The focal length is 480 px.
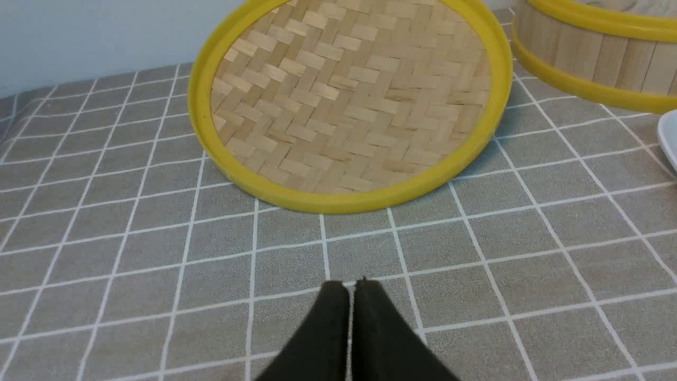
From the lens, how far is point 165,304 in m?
0.289

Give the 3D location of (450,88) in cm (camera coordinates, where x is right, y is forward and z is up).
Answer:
(8.6, 37.4, 8.4)

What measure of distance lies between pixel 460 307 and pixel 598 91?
0.232 meters

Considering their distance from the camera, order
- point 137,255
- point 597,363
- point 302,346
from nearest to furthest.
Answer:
1. point 302,346
2. point 597,363
3. point 137,255

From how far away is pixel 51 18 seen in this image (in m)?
0.499

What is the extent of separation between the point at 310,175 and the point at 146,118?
8.12 inches

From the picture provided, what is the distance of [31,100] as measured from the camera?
1.695ft

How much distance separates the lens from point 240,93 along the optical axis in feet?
1.318

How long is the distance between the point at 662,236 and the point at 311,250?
212 millimetres

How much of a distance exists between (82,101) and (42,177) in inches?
5.03

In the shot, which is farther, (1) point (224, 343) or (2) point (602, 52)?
(2) point (602, 52)

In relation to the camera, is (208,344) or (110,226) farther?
(110,226)

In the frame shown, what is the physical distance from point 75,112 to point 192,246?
10.24 inches

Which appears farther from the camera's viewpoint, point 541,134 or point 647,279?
point 541,134

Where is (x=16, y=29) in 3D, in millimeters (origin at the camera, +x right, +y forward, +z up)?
(-340, 501, 175)

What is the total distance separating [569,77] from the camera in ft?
1.295

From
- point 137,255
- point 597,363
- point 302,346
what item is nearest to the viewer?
point 302,346

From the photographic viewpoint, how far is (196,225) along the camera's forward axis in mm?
339

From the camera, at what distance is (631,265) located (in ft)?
0.894

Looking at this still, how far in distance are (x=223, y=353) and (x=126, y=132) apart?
27.2 cm

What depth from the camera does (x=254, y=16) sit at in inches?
17.01

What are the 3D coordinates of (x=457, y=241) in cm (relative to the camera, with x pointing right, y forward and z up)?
(7.3, 30.1, -2.8)

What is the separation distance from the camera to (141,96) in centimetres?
49.6
